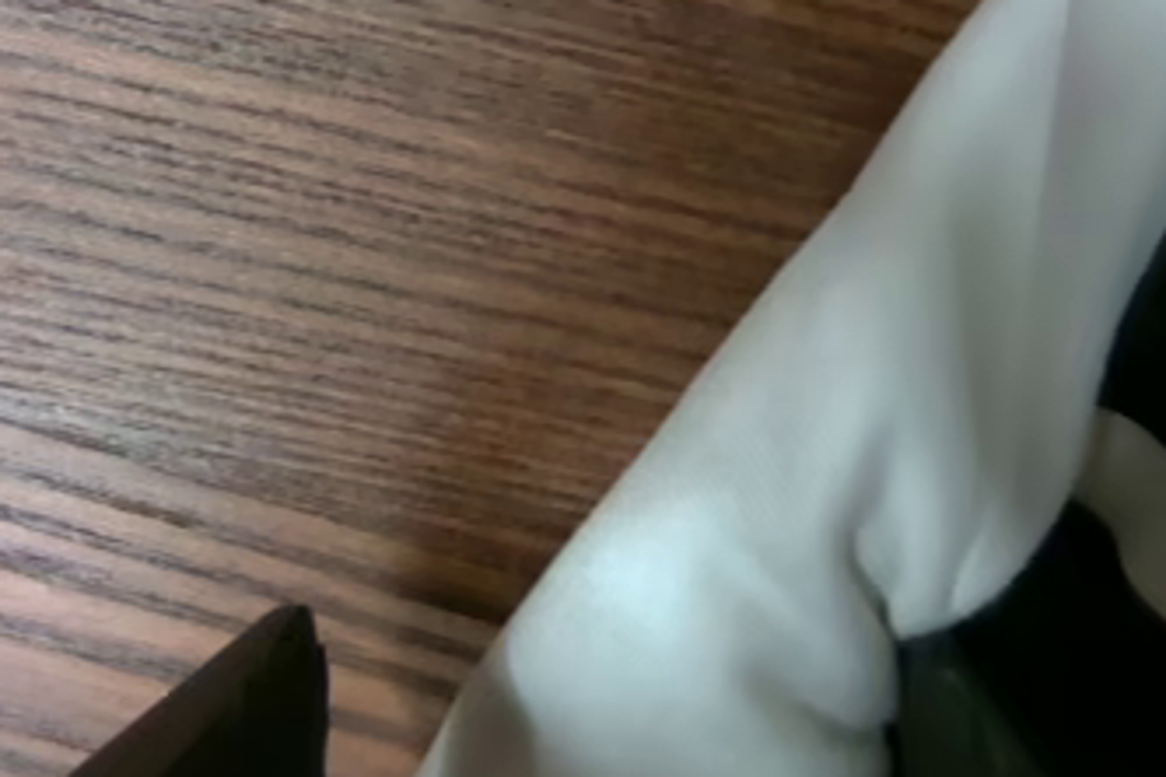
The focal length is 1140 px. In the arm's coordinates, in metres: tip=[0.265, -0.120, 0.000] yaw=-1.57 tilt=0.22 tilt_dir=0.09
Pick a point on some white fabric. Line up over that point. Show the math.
White fabric: pixel (831, 509)
Spot straight below the gripper: (608, 666)
Gap right in the image ≈ 0.017 m
Gap up in the image ≈ 0.017 m
Image right, in the arm's axes = (cos(yaw), sin(yaw)) = (cos(-1.57), sin(-1.57)) = (0.001, -1.000)
Image up, in the arm's axes = (-sin(yaw), cos(yaw)) = (1.000, 0.001)
Move = gap right · image right + gap up · image up = 0.017 · (0.001, -1.000) + 0.017 · (1.000, 0.001) = (0.017, -0.017) m
New position = tip + move = (0.265, -0.120) + (0.017, -0.017) = (0.282, -0.137) m
Distance to move = √(0.017² + (-0.017)²) = 0.024 m
Lined up to begin with (within 0.02 m)? 0.024 ≥ 0.02, so no
